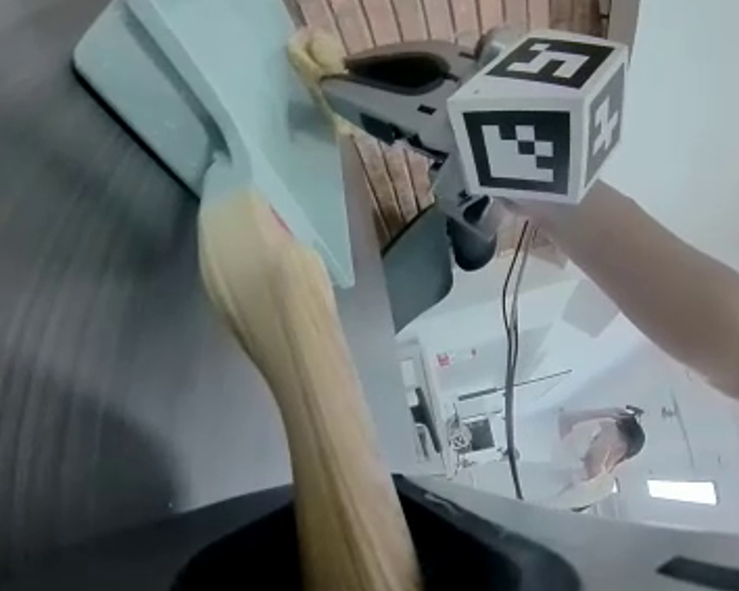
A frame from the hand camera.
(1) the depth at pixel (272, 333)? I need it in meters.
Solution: 0.076
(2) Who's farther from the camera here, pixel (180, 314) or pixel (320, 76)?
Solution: pixel (320, 76)
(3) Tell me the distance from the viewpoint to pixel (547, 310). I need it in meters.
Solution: 1.412
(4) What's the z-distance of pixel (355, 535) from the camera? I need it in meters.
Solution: 0.058
